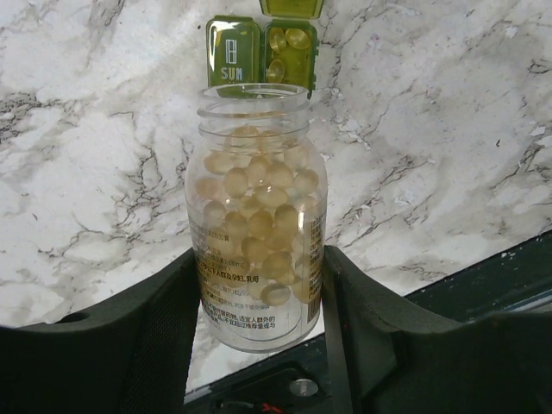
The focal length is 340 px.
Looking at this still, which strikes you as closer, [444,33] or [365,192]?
[444,33]

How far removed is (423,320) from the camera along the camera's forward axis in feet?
0.229

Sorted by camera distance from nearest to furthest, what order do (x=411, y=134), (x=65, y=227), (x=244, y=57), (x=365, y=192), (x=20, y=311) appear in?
(x=244, y=57) < (x=411, y=134) < (x=365, y=192) < (x=65, y=227) < (x=20, y=311)

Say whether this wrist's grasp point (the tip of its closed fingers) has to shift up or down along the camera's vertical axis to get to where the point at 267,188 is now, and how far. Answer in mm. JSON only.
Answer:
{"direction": "up", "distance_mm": 25}

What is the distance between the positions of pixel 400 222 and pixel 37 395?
24.3cm

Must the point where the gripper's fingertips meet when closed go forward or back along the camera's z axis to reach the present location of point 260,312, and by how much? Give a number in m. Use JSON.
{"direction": "back", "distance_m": 0.034}

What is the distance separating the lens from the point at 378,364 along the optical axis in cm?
6.9

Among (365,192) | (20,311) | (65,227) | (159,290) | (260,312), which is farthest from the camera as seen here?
(20,311)

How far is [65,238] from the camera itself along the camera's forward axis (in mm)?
275

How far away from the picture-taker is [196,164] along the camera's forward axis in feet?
0.346

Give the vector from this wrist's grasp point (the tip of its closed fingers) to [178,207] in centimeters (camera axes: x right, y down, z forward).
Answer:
(-6.9, -2.2, 10.7)

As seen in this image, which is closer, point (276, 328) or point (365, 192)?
point (276, 328)

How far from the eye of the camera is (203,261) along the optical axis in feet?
0.383

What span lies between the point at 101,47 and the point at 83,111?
0.044 metres

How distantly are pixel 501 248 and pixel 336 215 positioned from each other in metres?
0.135

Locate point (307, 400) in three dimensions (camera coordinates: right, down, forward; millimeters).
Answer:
(32, 213, 379)

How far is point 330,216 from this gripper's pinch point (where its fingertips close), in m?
0.117

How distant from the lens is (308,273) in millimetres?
117

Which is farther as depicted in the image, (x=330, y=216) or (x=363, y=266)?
(x=363, y=266)

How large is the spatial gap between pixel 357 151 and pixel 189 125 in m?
0.113

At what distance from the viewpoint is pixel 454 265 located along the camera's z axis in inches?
10.82

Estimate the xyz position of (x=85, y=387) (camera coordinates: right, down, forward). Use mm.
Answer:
(-34, 31, 59)

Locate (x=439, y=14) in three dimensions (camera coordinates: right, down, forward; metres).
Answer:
(0.089, -0.109, 0.185)

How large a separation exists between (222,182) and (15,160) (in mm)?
225

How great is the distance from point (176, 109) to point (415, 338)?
0.678ft

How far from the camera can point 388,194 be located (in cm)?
24.4

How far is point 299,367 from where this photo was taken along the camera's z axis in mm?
354
